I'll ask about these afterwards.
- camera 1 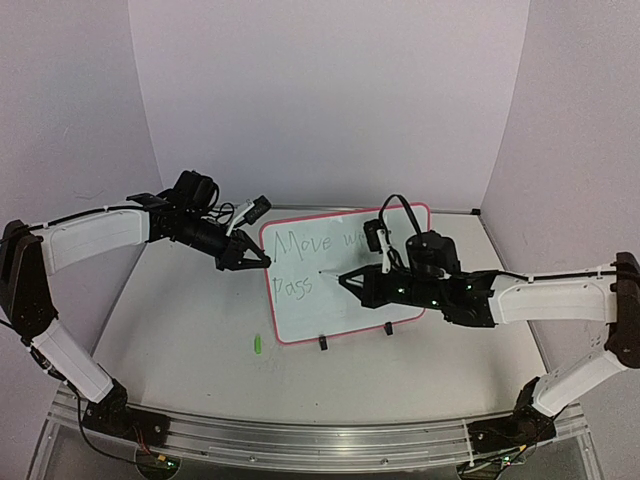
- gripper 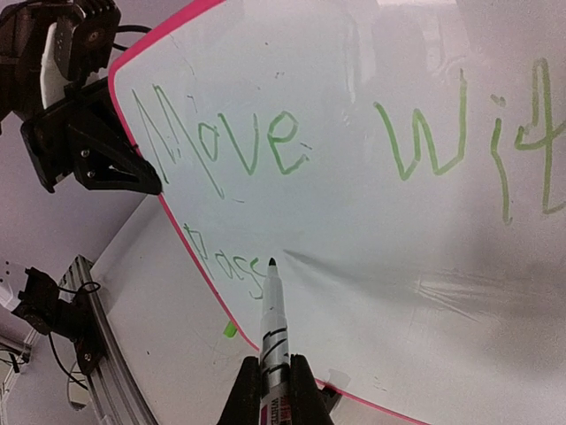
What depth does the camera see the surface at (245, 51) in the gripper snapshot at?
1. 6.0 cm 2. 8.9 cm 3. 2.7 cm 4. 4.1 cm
2. 8.9 cm
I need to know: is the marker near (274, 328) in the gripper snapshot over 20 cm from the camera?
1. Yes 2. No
2. No
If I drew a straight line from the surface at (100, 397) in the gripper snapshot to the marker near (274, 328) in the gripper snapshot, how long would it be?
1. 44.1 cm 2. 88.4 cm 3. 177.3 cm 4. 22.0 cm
1. 44.1 cm
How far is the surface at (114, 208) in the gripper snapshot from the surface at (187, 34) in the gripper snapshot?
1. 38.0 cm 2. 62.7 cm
2. 62.7 cm
